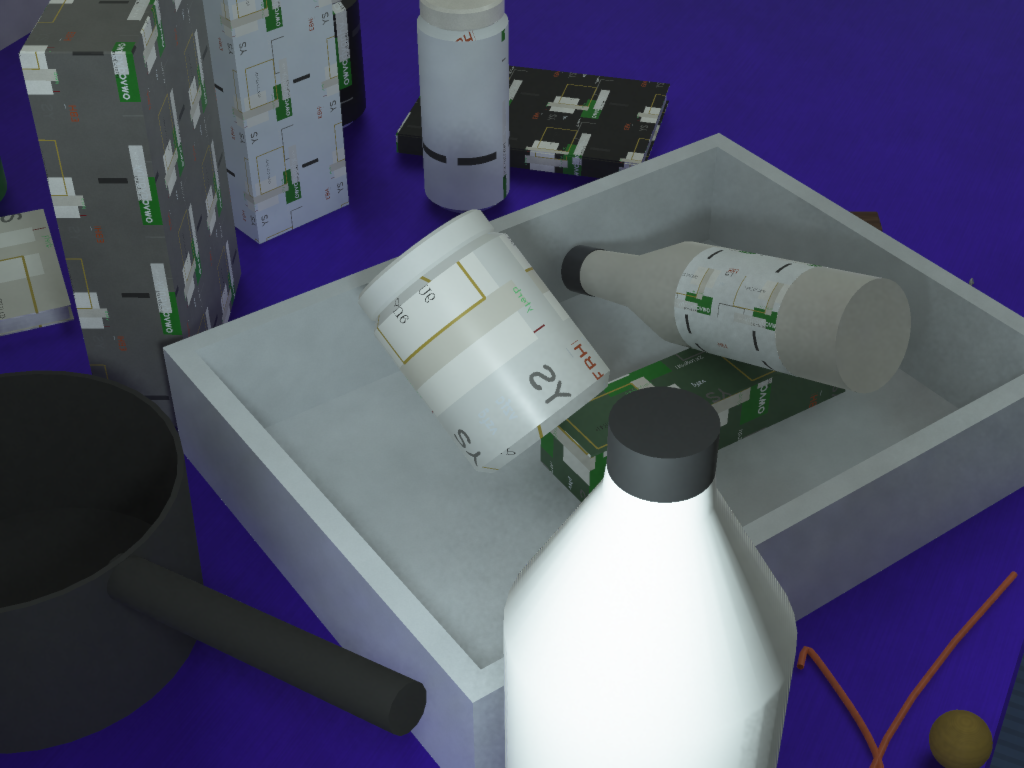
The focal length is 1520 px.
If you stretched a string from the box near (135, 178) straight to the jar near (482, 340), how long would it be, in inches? 7.9 inches
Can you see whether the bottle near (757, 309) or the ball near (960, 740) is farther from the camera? The bottle
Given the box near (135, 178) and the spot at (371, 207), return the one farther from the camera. The spot at (371, 207)
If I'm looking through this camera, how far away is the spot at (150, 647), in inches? 28.1 inches
